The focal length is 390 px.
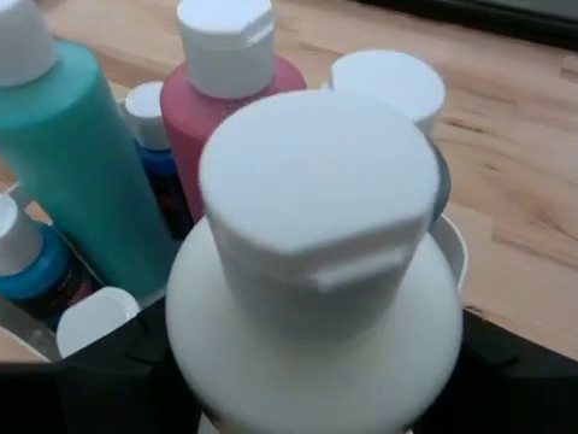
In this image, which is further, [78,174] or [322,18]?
[322,18]

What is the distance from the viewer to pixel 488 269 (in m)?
0.252

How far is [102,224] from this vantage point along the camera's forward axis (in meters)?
0.168

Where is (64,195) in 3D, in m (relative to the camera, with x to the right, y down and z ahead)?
(-0.089, -0.008, 0.148)

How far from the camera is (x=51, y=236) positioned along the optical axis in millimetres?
161

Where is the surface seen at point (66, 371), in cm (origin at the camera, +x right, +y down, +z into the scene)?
(-2.1, 1.5, 3.5)

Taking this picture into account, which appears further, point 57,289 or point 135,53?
point 135,53

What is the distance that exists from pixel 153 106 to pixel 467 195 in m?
0.220

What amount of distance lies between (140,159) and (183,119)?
0.073 m

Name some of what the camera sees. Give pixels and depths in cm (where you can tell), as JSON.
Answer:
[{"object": "white bottle", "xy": [314, 303]}, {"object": "small blue bottle", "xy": [9, 246], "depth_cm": 13.9}]

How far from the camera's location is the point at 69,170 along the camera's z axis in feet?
0.456

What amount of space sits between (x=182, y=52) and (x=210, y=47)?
305mm

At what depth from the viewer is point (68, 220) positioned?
161 millimetres

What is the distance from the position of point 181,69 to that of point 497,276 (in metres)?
0.222

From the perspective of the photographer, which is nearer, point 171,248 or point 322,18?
point 171,248

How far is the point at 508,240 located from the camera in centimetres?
26.5

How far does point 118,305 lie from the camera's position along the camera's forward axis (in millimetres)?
123

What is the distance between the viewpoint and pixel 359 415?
55mm
